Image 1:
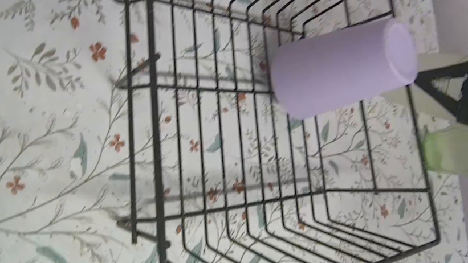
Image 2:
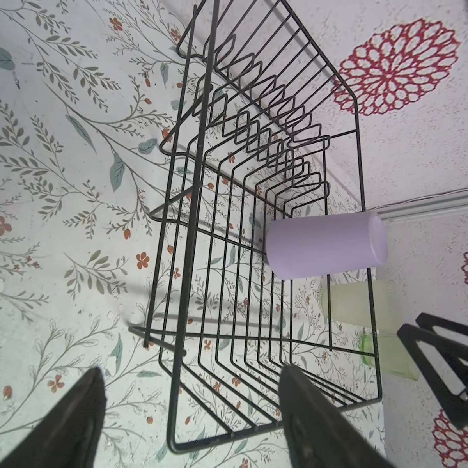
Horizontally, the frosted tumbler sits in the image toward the right.
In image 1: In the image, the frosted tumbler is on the right.
